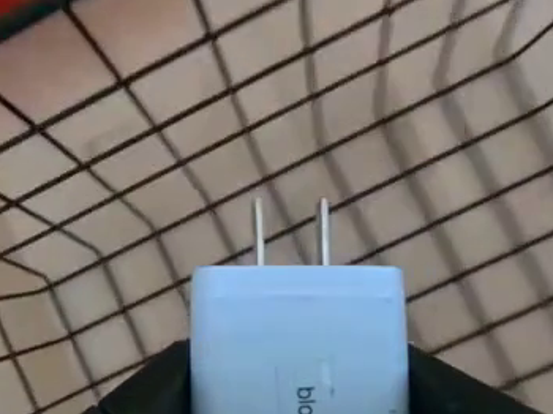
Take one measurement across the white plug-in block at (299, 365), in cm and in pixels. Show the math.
Actual size: about 3.7 cm
Opposite edges: (190, 365), (406, 365)
Apparent size = 406 - 190 = 216 px
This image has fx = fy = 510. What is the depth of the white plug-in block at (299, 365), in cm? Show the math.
Depth = focal length * actual size / apparent size = 510 * 3.7 / 216 = 8.7 cm
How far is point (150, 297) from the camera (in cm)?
23.3
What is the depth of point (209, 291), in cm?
8.7
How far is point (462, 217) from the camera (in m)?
0.219
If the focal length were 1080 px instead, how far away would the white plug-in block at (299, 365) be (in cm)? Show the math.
Depth = focal length * actual size / apparent size = 1080 * 3.7 / 216 = 18.5 cm
